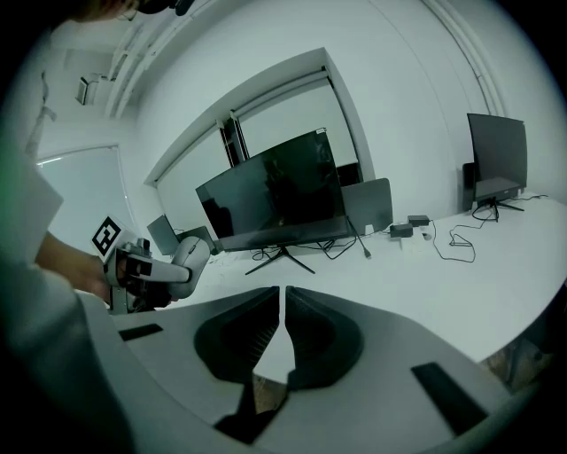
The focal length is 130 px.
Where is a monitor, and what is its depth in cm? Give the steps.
Location: (282, 198)
Opposite edges: (259, 154), (285, 245)
Apparent span = √((285 − 259)² + (245 − 154)²) = 95 px
True span ≈ 34.9 cm
Depth = focal length × true span / apparent span = 130 × 34.9 / 95 = 47.8 cm
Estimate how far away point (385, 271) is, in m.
0.356
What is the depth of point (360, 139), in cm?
57.8
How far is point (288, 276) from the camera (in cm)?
50.8
